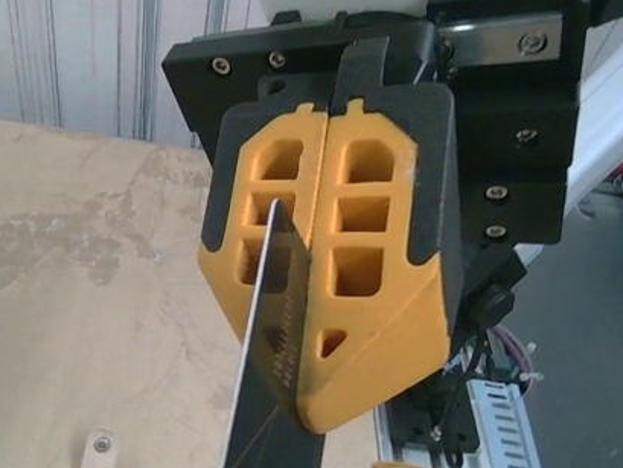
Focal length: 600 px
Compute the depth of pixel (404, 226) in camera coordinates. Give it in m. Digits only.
0.118
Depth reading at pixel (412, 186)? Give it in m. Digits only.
0.121
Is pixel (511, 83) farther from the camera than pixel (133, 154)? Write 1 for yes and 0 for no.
0
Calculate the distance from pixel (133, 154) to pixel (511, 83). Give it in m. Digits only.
0.555
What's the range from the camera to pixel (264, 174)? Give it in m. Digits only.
0.136
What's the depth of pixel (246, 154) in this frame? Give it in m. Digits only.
0.135
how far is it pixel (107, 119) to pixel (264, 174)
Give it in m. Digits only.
0.648
